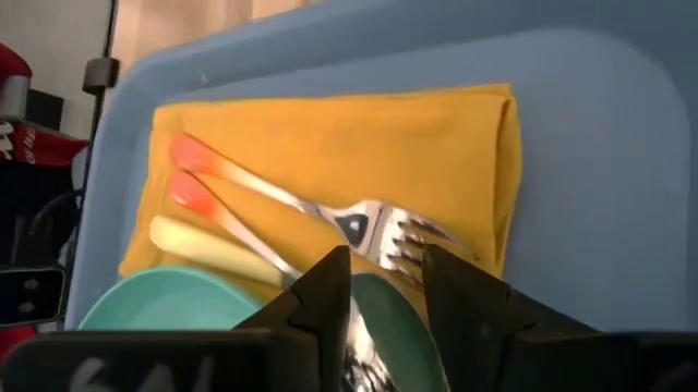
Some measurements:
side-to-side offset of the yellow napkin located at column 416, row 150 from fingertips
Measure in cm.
right: 1.5 centimetres
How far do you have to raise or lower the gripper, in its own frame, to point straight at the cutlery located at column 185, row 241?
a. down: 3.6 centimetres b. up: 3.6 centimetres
a
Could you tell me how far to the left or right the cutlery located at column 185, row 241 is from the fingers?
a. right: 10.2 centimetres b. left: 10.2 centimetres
b
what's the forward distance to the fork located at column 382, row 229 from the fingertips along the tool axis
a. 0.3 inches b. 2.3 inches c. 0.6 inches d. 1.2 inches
d
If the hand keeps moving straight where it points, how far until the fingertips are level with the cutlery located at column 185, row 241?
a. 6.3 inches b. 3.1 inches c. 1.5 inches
b
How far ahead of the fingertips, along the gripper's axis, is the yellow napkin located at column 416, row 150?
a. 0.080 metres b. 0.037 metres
b
